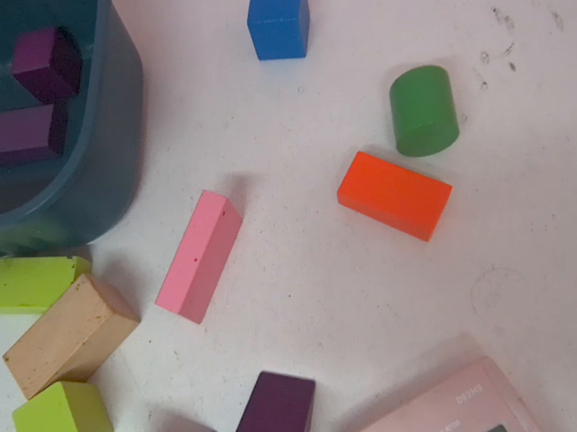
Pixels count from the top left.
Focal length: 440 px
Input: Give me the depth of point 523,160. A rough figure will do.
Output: 23 cm
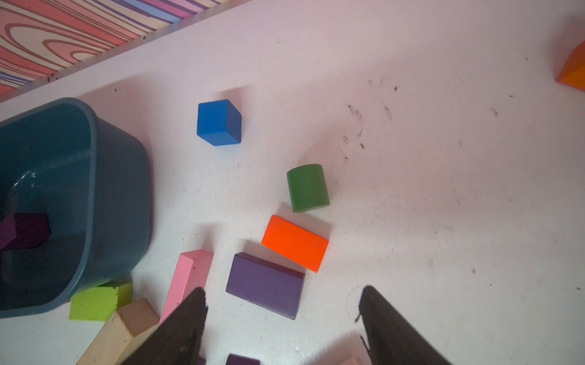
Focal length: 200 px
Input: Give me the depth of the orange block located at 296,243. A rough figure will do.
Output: 17 cm
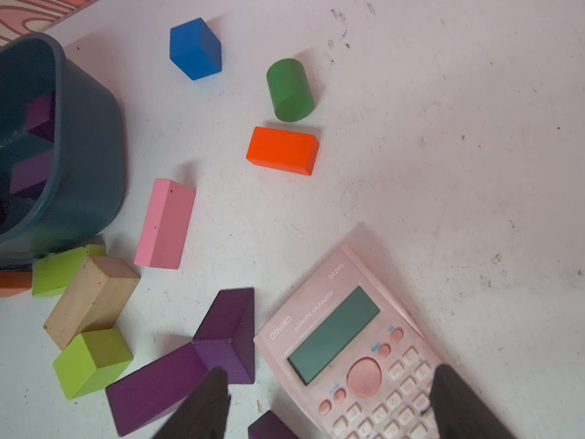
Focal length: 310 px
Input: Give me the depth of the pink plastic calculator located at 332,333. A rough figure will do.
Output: 19 cm
